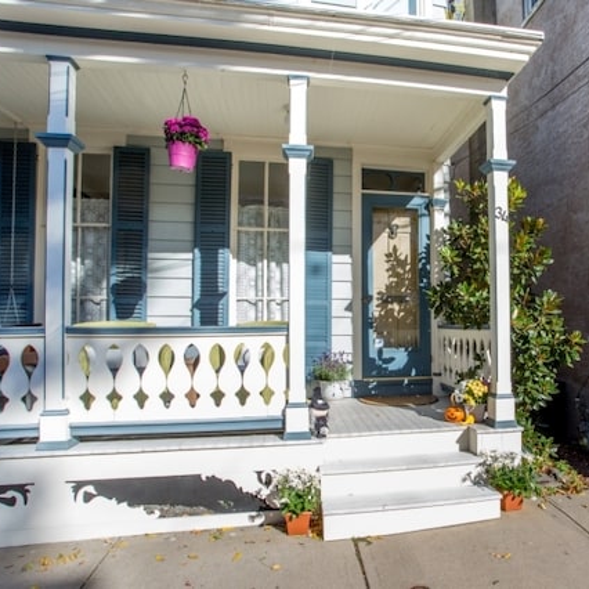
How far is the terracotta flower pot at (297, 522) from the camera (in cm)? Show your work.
Endpoints: (283, 518), (311, 518)
Real span ~ 18.1 cm
Apparent span = 311 - 283 = 28 px
Focal length ~ 480 px
Distance = focal length * real span / apparent span = 480 * 18.1 / 28 = 310.3 cm
